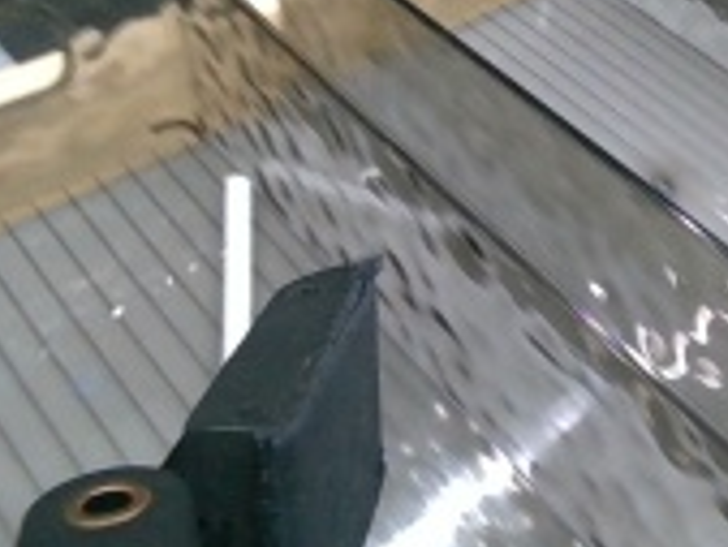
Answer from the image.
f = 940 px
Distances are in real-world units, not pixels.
Checking: how far is pixel (178, 157) from pixel (140, 458)? Use a full sentence.
Answer: The vector from pixel (178, 157) to pixel (140, 458) has a length of 11.2 centimetres.
Please report the distance between the lens and pixel (506, 441). Use a full sentence.
Answer: Pixel (506, 441) appears at a camera distance of 25.1 centimetres.
I want to know how far pixel (140, 458) is from the camera. Use a full sentence.
Answer: Looking through the camera, pixel (140, 458) is about 25.8 centimetres away.
What's the camera's distance to pixel (92, 419)? Use a full sentence.
Answer: The camera depth at pixel (92, 419) is 26.6 centimetres.
Please identify which of pixel (355, 79) and pixel (557, 441) is nearest the camera. Use a full sentence.
Answer: When pixel (355, 79) and pixel (557, 441) are compared by distance to the camera, the closer is pixel (557, 441).
